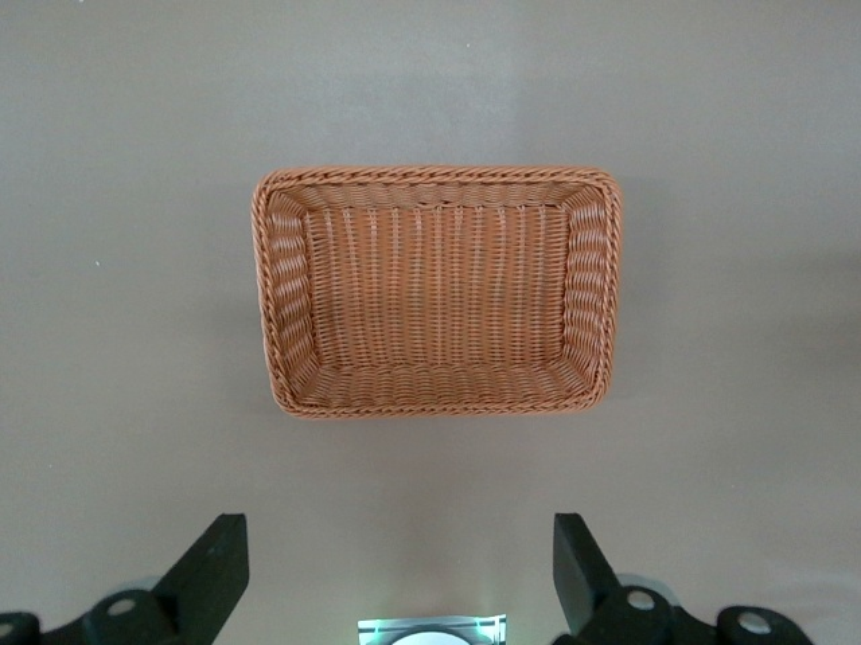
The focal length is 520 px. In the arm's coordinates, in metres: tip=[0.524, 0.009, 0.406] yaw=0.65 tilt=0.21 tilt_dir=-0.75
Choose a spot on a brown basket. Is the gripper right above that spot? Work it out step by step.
Brown basket: pixel (428, 289)
Where the gripper would land: (410, 277)
Offset right in the picture ~ 0.019 m
Offset up in the picture ~ -0.013 m
Picture right, in the arm's axes = (cos(yaw), sin(yaw)) = (cos(0.65), sin(0.65)) = (0.796, 0.605)
Picture up, in the arm's axes = (-sin(yaw), cos(yaw)) = (-0.605, 0.796)
Move = offset right * picture right + offset up * picture up = 0.019 * (0.796, 0.605) + (-0.013) * (-0.605, 0.796) = (0.023, 0.001) m
New position = tip + move = (0.524, 0.009) + (0.023, 0.001) = (0.547, 0.010) m
Distance to move = sqrt(0.023**2 + 0.001**2) = 0.023 m
Lined up (within 0.02 m)? 0.023 >= 0.02, so no
